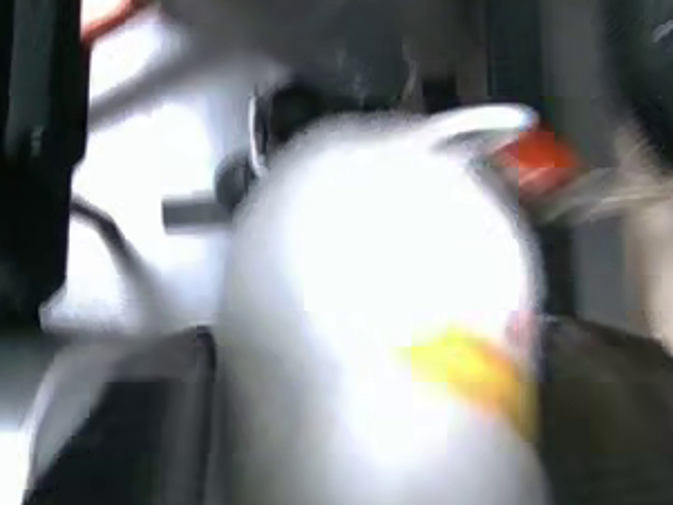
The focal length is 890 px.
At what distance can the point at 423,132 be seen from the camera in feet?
0.322

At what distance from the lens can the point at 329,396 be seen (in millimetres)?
85

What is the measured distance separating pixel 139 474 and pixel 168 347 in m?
0.027

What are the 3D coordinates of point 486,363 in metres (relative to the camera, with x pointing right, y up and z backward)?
(0.015, -0.011, -0.088)

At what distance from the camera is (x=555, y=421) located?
0.090m

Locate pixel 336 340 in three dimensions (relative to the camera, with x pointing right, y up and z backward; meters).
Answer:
(0.000, -0.009, -0.085)

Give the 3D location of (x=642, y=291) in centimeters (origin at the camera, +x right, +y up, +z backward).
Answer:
(6.0, -0.8, -17.7)

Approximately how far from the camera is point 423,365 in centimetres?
8.5

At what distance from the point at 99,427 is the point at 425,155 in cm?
4.3

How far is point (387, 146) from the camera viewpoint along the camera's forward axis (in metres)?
0.093

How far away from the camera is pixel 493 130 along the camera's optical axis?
0.110 m

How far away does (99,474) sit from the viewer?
0.070 meters

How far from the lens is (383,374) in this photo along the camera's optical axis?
0.276ft

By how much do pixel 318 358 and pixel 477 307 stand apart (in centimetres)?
1.7

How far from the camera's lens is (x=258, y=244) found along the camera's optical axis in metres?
0.094
